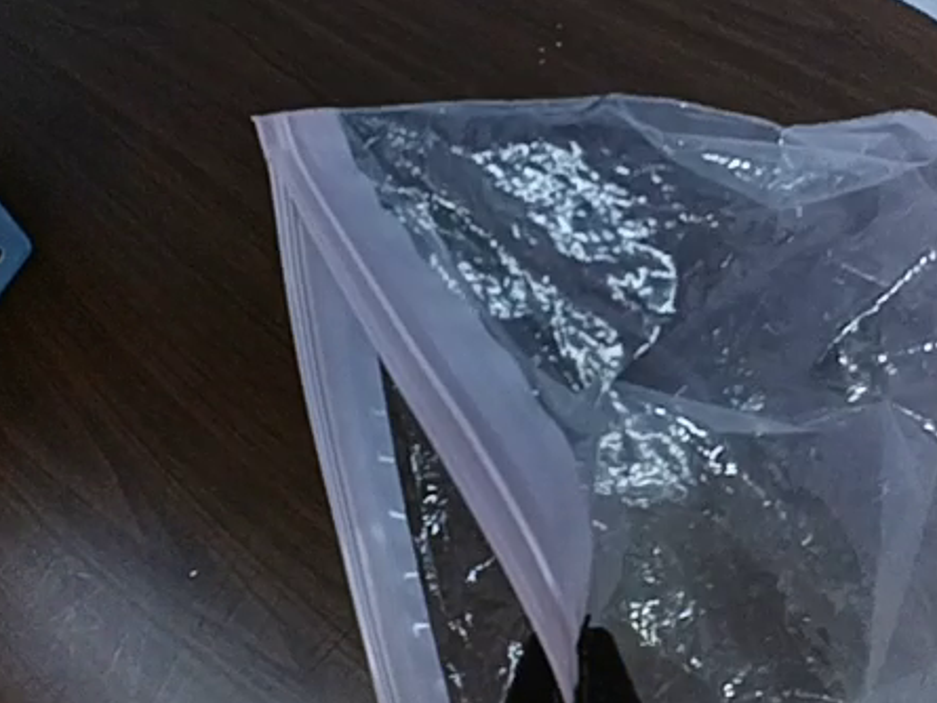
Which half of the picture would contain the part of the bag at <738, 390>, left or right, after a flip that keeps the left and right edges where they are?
right
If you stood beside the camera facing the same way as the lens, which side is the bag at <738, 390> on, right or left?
right
